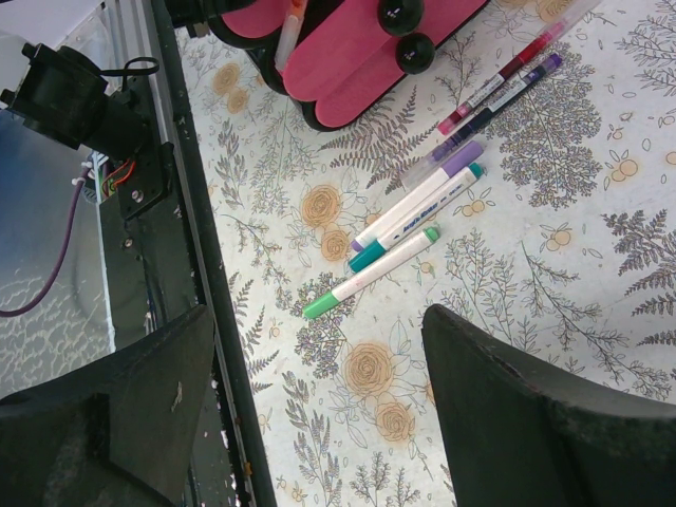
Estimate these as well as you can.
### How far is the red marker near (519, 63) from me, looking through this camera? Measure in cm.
around 34.0 cm

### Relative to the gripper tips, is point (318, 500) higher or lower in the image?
lower

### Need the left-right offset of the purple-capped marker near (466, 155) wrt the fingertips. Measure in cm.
11.0 cm to the right

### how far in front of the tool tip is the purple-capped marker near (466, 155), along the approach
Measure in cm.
around 19.7 cm

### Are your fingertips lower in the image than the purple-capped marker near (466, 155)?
yes

